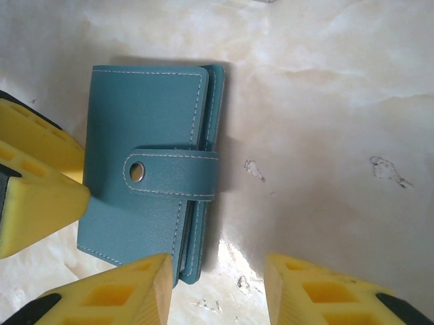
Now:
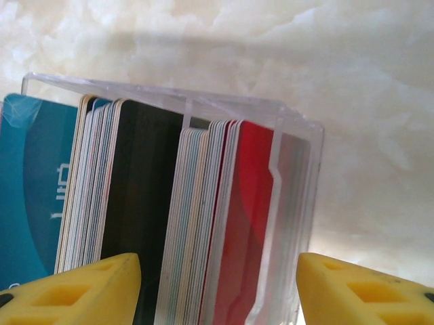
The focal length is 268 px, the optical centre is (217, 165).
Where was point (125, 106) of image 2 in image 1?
moved
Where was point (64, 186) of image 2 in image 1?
out of view
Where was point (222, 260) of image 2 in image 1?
moved
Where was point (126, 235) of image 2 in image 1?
moved
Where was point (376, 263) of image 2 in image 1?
out of view
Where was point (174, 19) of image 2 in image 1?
out of view
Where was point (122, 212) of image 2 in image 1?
moved
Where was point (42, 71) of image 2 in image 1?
out of view
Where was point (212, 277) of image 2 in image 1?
moved
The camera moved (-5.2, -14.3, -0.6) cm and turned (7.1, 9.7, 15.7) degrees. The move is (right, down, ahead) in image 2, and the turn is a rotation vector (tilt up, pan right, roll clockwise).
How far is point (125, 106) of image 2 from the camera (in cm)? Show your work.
Match in image 1: it moved, so can't triangulate
Depth by eye ≈ 8.6 cm
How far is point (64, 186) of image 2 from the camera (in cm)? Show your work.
Match in image 1: out of view, so can't triangulate
Depth by eye ≈ 9.7 cm
